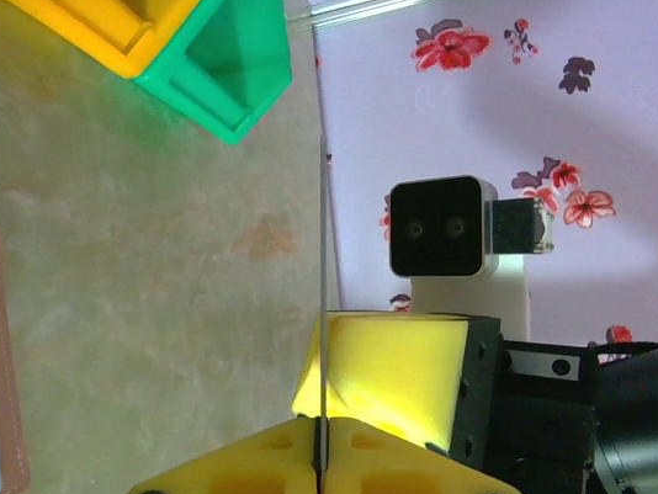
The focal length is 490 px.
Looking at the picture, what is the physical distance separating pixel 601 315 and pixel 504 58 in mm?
413

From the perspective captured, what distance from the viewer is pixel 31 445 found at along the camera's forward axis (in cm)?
19.4

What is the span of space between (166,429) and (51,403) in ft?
0.30

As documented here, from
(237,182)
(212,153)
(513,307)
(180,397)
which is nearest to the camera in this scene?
(513,307)

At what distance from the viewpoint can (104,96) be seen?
27.0cm

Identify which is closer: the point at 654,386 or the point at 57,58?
the point at 654,386

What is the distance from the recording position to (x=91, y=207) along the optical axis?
24.8 centimetres

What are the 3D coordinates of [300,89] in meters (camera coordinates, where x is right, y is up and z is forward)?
(-0.041, 0.222, 0.688)

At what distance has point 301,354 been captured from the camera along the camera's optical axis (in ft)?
1.79

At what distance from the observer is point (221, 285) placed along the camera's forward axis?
14.83 inches

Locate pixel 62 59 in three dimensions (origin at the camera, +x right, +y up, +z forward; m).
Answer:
(-0.135, 0.095, 0.242)

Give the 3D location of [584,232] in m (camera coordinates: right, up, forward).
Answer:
(0.371, 0.021, 0.709)

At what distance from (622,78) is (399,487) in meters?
0.82

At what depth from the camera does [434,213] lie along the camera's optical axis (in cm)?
20.5

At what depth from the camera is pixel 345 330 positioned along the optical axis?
12.9 centimetres

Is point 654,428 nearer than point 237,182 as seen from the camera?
Yes

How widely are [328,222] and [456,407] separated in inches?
25.13

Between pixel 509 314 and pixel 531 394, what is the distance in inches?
1.36

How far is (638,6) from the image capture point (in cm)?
72.0

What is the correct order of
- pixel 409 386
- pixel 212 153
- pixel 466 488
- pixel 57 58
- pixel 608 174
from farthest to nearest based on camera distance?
1. pixel 608 174
2. pixel 212 153
3. pixel 57 58
4. pixel 409 386
5. pixel 466 488

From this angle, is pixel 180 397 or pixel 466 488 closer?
pixel 466 488

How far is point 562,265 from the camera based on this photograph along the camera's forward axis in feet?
2.33

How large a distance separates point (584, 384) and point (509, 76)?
2.263ft
